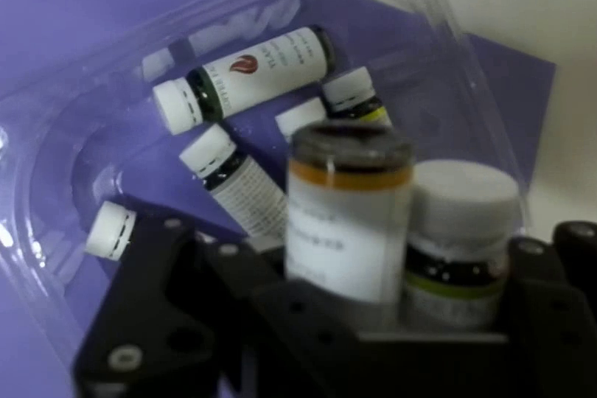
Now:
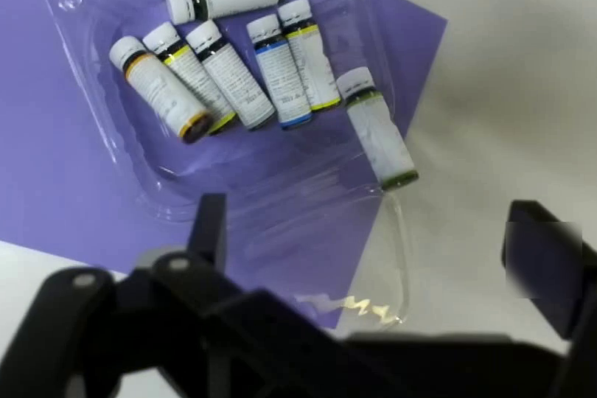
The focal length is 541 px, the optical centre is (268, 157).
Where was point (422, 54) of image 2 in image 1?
[532, 120]
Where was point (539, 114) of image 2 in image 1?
out of view
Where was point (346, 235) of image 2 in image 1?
hidden
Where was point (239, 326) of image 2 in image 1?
on the gripper
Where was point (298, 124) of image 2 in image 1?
hidden
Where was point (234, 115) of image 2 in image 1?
hidden
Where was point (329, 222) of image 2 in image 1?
hidden
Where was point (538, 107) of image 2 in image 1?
out of view
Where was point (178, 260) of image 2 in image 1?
on the gripper
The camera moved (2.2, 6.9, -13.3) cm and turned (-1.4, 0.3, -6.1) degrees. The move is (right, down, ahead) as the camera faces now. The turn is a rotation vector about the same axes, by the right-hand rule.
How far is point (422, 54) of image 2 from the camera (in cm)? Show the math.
In image 1: (532, 120)
Lens distortion: small
Without the rotation = (532, 120) rotated by (1.4, -0.3, 6.1) degrees = (532, 135)
Parallax in x = 532 − 422 = 110 px
Pixels from centre = 532 − 268 = 264 px
Depth = (focal length × move right − pixels from centre × move ahead) / parallax = (541 × 2.2 − 264 × (-13.3)) / 110 = (1190.2 − (-3511.2)) / 110 = 4701.4 / 110 = 42.7 cm
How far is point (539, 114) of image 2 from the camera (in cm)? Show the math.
In image 1: out of view, so can't triangulate
Depth ≈ 46.5 cm
